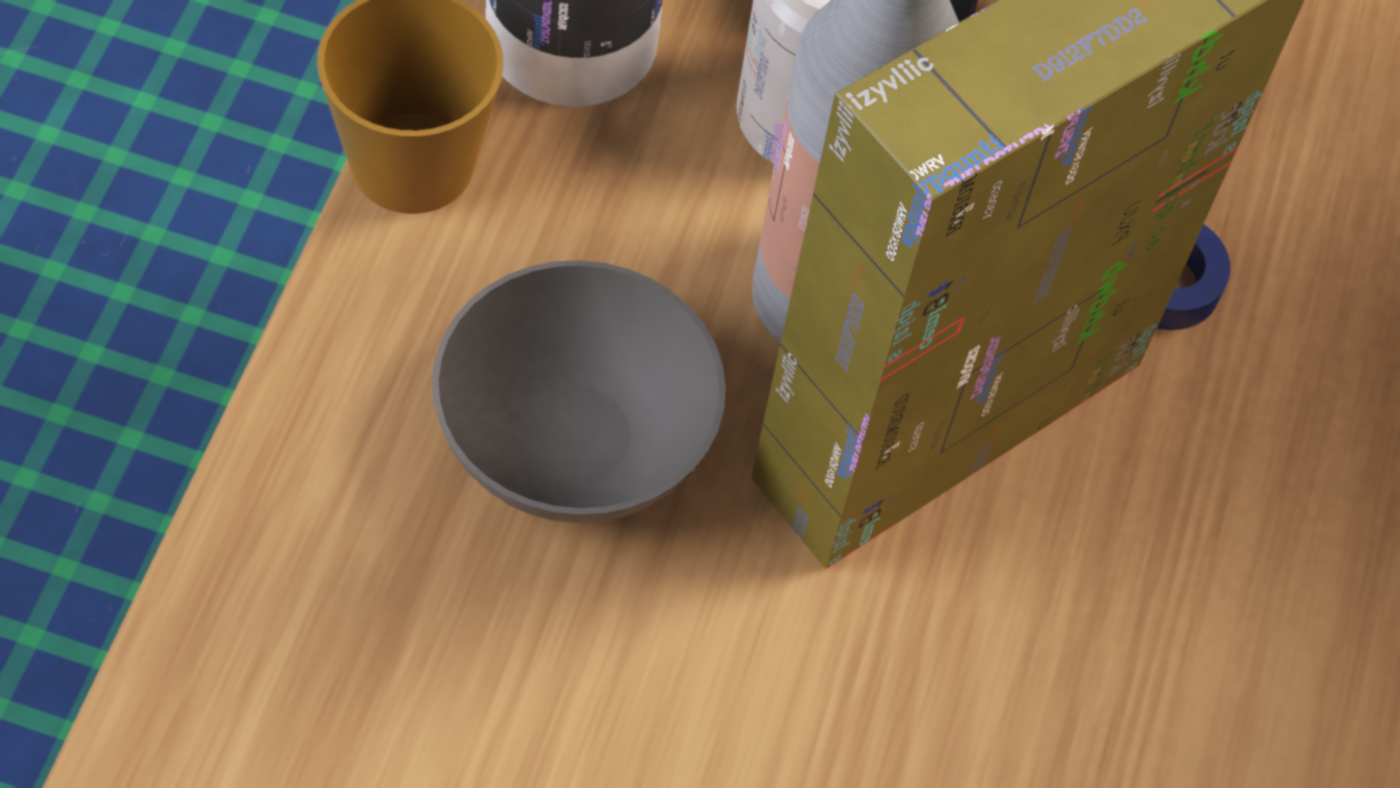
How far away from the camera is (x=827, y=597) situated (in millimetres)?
1203

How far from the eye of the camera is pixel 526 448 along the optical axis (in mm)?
1224

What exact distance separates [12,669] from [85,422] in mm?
201

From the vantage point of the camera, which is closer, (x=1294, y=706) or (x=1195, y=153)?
(x=1195, y=153)

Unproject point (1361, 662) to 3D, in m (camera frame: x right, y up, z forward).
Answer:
(0.303, -0.123, 1.210)

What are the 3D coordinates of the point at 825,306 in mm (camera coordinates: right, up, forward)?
(51, 35, 1068)

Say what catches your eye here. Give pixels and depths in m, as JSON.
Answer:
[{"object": "cup", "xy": [411, 90], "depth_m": 1.300}, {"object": "bowl", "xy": [578, 390], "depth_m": 1.241}]

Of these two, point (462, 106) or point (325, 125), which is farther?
point (325, 125)

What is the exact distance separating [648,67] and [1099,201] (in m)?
0.35

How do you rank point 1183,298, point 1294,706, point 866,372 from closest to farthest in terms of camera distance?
point 866,372
point 1294,706
point 1183,298

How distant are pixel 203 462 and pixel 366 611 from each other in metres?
0.11

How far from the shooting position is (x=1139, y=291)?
118.8 cm

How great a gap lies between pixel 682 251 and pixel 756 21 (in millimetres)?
119

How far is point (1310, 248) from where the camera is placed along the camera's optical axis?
4.341 feet

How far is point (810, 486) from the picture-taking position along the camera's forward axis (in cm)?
117.5

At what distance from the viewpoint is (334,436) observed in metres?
1.22

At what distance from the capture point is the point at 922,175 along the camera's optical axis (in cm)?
95.4

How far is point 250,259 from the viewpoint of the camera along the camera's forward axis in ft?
6.67
